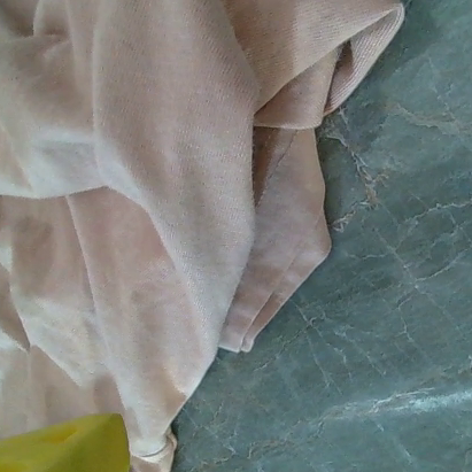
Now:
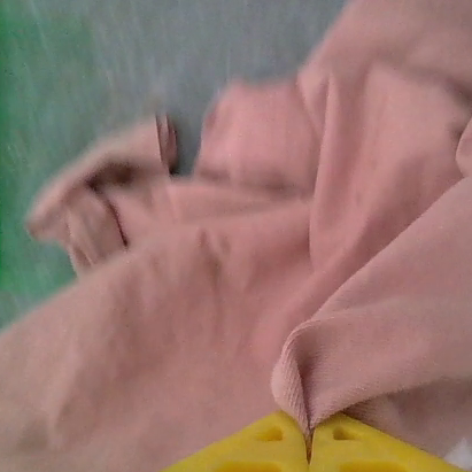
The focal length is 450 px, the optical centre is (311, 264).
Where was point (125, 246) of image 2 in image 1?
out of view
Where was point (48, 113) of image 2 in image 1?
out of view
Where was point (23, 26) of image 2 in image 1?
out of view
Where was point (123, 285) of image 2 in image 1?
out of view
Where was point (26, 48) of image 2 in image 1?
out of view
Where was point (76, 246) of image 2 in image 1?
out of view
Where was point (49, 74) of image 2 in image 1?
out of view
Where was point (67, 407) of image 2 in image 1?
out of view
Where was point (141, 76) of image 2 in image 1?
out of view
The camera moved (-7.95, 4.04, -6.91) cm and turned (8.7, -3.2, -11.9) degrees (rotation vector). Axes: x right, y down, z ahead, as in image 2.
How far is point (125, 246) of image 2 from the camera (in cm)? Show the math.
Match in image 1: out of view, so can't triangulate
Estimated depth: about 33.5 cm
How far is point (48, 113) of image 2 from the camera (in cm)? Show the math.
Match in image 1: out of view, so can't triangulate
Estimated depth: about 42.9 cm
